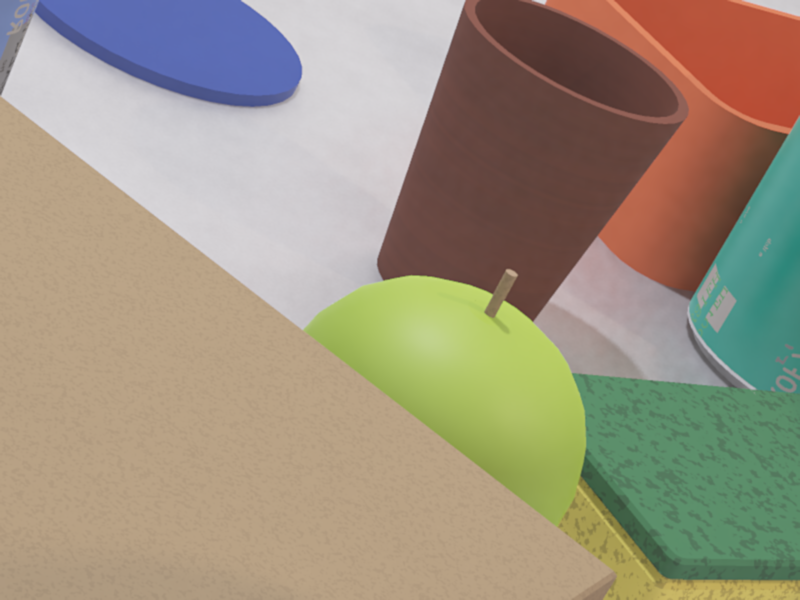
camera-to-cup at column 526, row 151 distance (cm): 51.3
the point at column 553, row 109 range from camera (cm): 50.6
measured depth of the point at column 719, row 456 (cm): 48.3
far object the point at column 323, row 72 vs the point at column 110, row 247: point at column 323, row 72
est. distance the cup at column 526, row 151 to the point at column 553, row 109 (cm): 1.4
